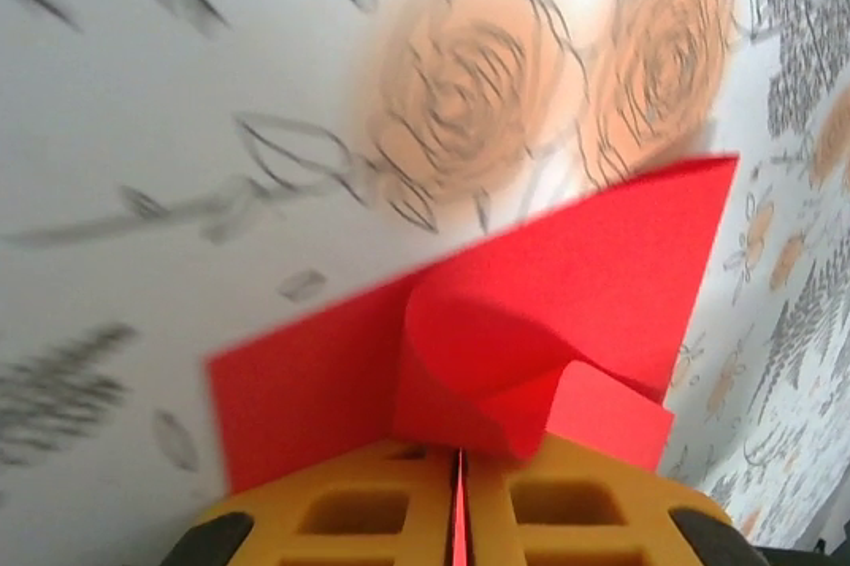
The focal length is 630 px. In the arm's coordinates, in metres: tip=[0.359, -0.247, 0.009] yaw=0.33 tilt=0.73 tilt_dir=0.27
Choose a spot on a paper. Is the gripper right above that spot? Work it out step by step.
Paper: at (611, 259)
Spot straight below the gripper: (451, 437)
Offset right in the picture ≈ 0.033 m
Offset up in the picture ≈ 0.019 m
Picture right, in the arm's axes = (cos(yaw), sin(yaw)) = (cos(0.33), sin(0.33)) = (0.946, 0.324)
Picture up, in the arm's axes = (-sin(yaw), cos(yaw)) = (-0.324, 0.946)
Move = offset right · picture right + offset up · picture up = 0.033 · (0.946, 0.324) + 0.019 · (-0.324, 0.946) = (0.025, 0.029) m
New position = tip + move = (0.359, -0.247) + (0.025, 0.029) = (0.384, -0.218) m
Distance to move = √(0.025² + 0.029²) = 0.038 m
Lined up (within 0.02 m)? 0.038 ≥ 0.02, so no
